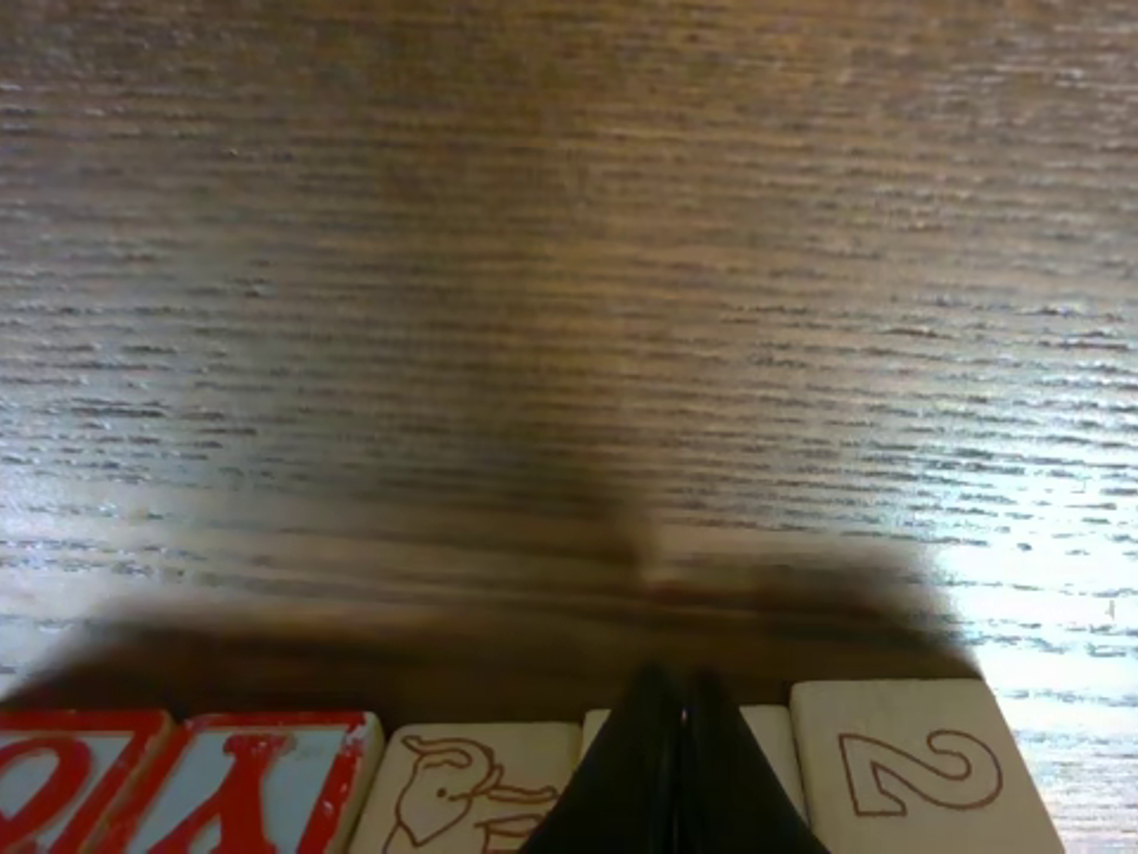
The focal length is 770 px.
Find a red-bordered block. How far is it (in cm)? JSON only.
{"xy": [257, 781], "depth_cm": 10.5}
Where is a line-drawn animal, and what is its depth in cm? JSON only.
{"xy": [461, 807], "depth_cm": 10.3}
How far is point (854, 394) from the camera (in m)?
0.091
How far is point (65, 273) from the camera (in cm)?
8.4
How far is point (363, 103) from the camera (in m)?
0.076
